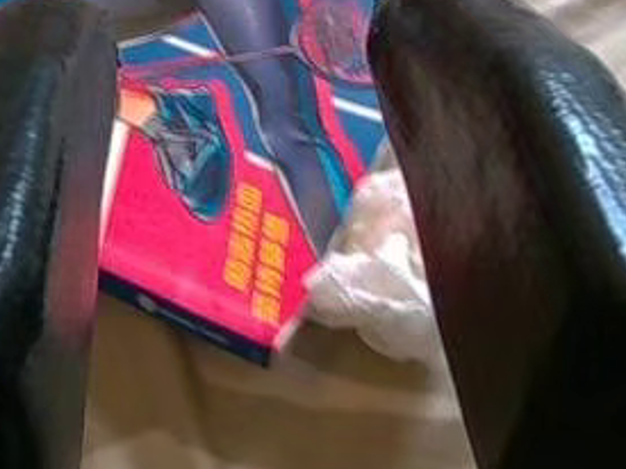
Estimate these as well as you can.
Q1. Range to the spot at pixel <574, 51> (inches)?
A1. 3.0

Q2. Give me the range from the camera to the spot at pixel <351, 21>. Report lengths in inches.
A2. 10.2

Q3. Along the viewing direction, how far away is the spot at pixel <185, 283> (inches)?
A3. 8.7

Q4. From where this photo was taken, how far away is the spot at pixel <231, 80> (inches)?
A4. 9.8

Q5. Report the depth value at the spot at pixel <221, 333>. Report lengths in inches.
A5. 8.6

Q6. Who's farther from the camera here, the spot at pixel <570, 85> or the spot at pixel <212, 158>?
A6. spot at pixel <212, 158>

